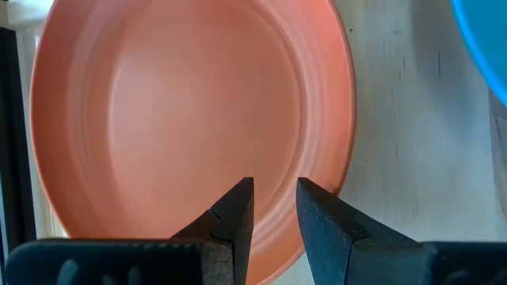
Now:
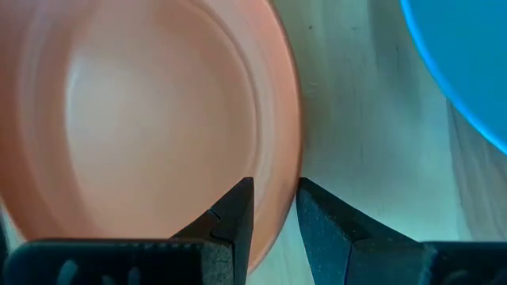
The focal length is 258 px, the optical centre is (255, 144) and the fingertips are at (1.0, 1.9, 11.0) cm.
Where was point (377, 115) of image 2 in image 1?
[417, 118]
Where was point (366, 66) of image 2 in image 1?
[405, 69]
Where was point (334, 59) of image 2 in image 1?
[374, 61]
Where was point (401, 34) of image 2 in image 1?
[443, 38]
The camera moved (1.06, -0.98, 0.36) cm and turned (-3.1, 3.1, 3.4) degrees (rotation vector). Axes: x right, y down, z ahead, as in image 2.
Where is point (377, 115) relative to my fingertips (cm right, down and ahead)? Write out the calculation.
Same point in image 1: (417, 118)
Lens distortion: small
Without the rotation = (417, 118) rotated by (3.1, -3.1, -3.4) degrees = (397, 96)
Shift in x = 397 - 377 = 20 px
Pixels from centre = 397 - 255 = 142 px
Depth = (focal length · move right - pixels from centre · move ahead) / shift = (258 · 1.06 - 142 · 0.36) / 20 = (273.48 - 51.12) / 20 = 222.36 / 20 = 11.1 cm
Right of the camera = (x - centre x) · depth / focal length = (377 - 255) · 11.1 / 258 = 5.2 cm
Down from the camera = (y - centre y) · depth / focal length = (115 - 144) · 11.1 / 258 = -1.2 cm
Offset = (right, down, depth) - fingertips = (5.2, -1.2, 11.1) - (1.0, 1.9, 11.0) = (4.2, -3.1, 0.1) cm
Would the fingertips close on that exact spot? no
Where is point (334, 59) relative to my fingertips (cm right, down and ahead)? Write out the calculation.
Same point in image 1: (374, 61)
Lens distortion: small
Without the rotation = (374, 61) rotated by (3.1, -3.1, -3.4) degrees = (354, 41)
Shift in x = 354 - 334 = 20 px
Pixels from centre = 354 - 255 = 99 px
Depth = (focal length · move right - pixels from centre · move ahead) / shift = (258 · 1.06 - 99 · 0.36) / 20 = (273.48 - 35.64) / 20 = 237.84 / 20 = 11.9 cm
Right of the camera = (x - centre x) · depth / focal length = (334 - 255) · 11.9 / 258 = 3.6 cm
Down from the camera = (y - centre y) · depth / focal length = (59 - 144) · 11.9 / 258 = -3.9 cm
Offset = (right, down, depth) - fingertips = (3.6, -3.9, 11.9) - (1.0, 1.9, 11.0) = (2.6, -5.8, 0.9) cm
Would the fingertips close on that exact spot? no
